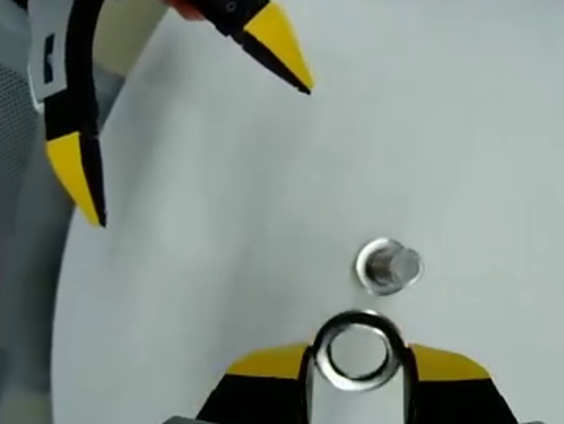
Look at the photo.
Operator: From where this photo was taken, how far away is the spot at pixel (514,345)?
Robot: Estimated at 0.190 m.
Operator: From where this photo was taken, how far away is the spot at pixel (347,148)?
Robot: Estimated at 0.227 m.
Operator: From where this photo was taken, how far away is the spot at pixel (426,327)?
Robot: Estimated at 0.201 m.
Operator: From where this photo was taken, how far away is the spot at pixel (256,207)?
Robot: Estimated at 0.226 m.
